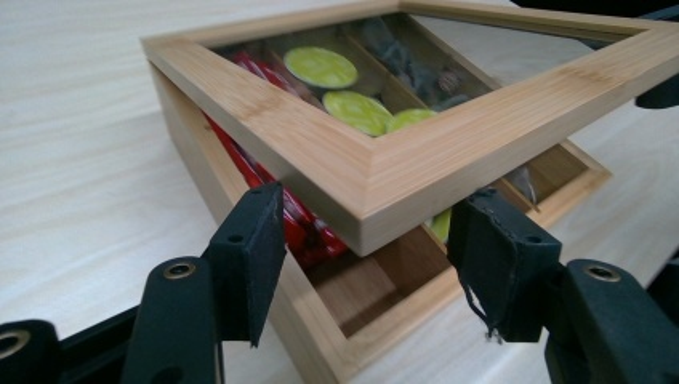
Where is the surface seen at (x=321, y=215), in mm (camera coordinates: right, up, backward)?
(-5, -6, -94)

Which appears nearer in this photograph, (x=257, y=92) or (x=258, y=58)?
(x=257, y=92)

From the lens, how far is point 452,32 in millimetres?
261

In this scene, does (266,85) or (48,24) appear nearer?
(266,85)

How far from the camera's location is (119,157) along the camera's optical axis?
266mm

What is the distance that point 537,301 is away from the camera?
0.240 ft

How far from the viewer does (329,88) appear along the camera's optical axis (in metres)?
0.24

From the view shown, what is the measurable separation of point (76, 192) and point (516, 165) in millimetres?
276

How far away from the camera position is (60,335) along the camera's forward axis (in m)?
0.19

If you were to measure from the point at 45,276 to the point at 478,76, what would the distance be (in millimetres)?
278

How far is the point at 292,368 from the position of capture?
198mm

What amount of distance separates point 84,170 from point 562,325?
30.2cm

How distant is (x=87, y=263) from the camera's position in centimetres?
21.5

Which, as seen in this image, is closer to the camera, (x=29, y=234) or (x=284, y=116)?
(x=284, y=116)

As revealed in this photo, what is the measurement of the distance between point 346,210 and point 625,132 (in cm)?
46.4

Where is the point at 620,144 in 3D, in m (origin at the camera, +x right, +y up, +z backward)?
(0.311, 0.053, -0.382)

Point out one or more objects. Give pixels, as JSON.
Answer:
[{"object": "glass-topped lid", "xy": [385, 151]}]

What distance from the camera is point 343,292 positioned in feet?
0.74
